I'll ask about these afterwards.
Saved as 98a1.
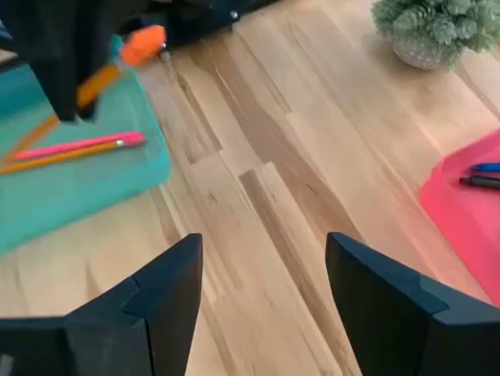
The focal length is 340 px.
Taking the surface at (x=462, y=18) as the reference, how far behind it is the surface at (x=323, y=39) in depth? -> 0.120 metres
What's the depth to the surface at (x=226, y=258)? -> 0.358 metres
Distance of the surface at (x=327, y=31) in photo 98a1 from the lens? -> 0.469 metres
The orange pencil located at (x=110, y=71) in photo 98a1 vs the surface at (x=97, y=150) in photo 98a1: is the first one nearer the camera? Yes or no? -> Yes
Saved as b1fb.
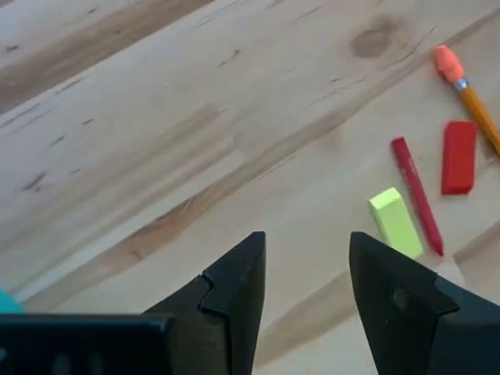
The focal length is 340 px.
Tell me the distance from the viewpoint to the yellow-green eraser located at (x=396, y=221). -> 0.214 metres
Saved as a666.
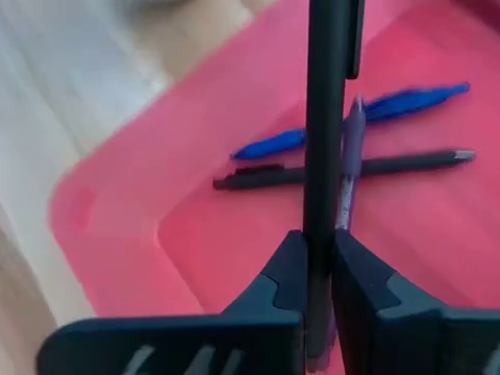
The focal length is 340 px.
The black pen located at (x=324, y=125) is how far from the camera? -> 0.085 metres
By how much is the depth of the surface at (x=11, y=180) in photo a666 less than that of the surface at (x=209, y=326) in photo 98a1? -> 0.074 metres
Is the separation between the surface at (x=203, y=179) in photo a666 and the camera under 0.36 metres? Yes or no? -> Yes
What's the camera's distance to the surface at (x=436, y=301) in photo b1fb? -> 0.060 metres
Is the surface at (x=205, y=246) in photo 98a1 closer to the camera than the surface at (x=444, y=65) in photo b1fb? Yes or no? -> No
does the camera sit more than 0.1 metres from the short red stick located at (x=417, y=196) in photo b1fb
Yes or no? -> Yes
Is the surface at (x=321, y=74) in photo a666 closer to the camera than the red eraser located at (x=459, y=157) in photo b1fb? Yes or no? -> Yes
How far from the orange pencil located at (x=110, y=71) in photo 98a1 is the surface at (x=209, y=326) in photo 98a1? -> 0.254 metres
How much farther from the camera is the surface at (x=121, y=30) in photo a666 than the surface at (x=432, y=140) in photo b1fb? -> 0.055 metres
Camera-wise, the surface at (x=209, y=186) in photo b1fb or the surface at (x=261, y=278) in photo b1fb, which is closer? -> The surface at (x=261, y=278) in photo b1fb
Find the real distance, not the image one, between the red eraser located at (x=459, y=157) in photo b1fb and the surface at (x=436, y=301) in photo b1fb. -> 0.193 metres
